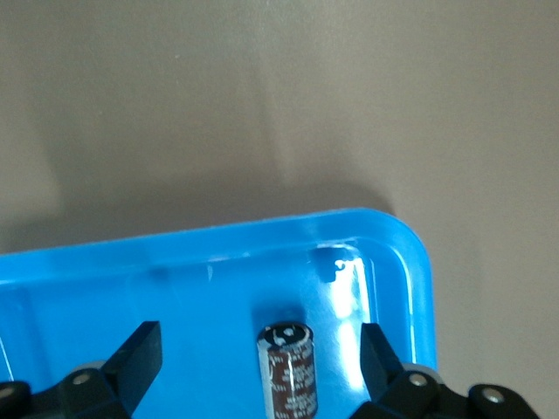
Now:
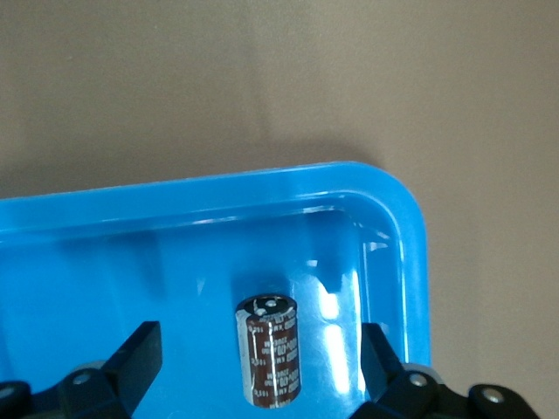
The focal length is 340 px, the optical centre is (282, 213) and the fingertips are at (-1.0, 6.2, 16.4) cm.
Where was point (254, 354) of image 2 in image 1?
[275, 381]
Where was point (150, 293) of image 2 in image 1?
[173, 320]
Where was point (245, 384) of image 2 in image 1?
[268, 406]
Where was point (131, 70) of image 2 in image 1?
[156, 122]
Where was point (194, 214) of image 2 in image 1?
[214, 256]
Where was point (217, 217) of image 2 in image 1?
[236, 257]
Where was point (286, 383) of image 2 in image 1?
[305, 406]
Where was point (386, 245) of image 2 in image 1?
[394, 279]
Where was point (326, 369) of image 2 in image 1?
[340, 388]
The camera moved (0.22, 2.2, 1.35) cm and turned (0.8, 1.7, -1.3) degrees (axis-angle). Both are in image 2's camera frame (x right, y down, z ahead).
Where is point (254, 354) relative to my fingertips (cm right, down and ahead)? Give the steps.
Same point in image 1: (275, 381)
Lens distortion: small
Corrected for the turn = (275, 381) rotated by (-0.8, -1.7, 1.3) degrees = (261, 387)
Parallax in y = 387 - 354 = 33 px
Pixels from centre = 387 - 213 = 174 px
Depth = (focal length × move down - pixels from centre × move ahead) / parallax = (340 × 2.2 - 174 × 1.35) / 33 = (748 - 234.9) / 33 = 513.1 / 33 = 15.5 cm
Right of the camera = (x - centre x) × depth / focal length = (254 - 282) × 15.5 / 340 = -1.3 cm
Down from the camera = (y - centre y) × depth / focal length = (354 - 213) × 15.5 / 340 = 6.4 cm
From the fingertips = (right, down, depth) - fingertips = (-1.3, 6.4, 15.5) - (-1.0, 6.2, 16.4) = (-0.3, 0.2, -0.9) cm
If I closed now, would that point be between the fingertips? yes
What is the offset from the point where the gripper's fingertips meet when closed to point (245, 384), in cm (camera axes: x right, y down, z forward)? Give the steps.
Same point in image 1: (268, 406)
Lens distortion: small
Corrected for the turn = (268, 406) rotated by (-0.8, -1.7, 1.3) degrees = (253, 412)
Parallax in y = 412 - 384 = 28 px
Pixels from centre = 412 - 213 = 199 px
Depth = (focal length × move down - pixels from centre × move ahead) / parallax = (340 × 2.2 - 199 × 1.35) / 28 = (748 - 268.65) / 28 = 479.35 / 28 = 17.1 cm
Right of the camera = (x - centre x) × depth / focal length = (245 - 282) × 17.1 / 340 = -1.9 cm
Down from the camera = (y - centre y) × depth / focal length = (384 - 213) × 17.1 / 340 = 8.6 cm
From the fingertips = (right, down, depth) - fingertips = (-1.9, 8.6, 17.1) - (-1.0, 6.2, 16.4) = (-0.9, 2.4, 0.7) cm
If I closed now, would that point be between the fingertips? no
